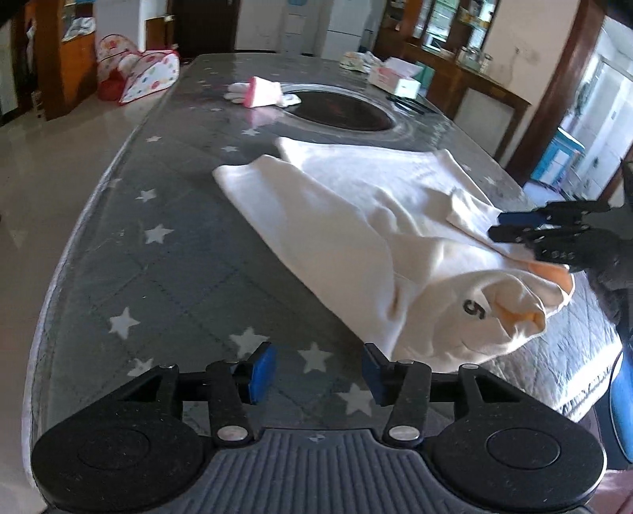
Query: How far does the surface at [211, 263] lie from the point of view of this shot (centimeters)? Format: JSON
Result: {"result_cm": 22.5}
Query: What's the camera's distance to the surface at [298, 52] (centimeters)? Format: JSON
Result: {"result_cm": 328.9}
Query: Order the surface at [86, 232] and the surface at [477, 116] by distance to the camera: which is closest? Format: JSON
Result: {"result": "surface at [86, 232]"}
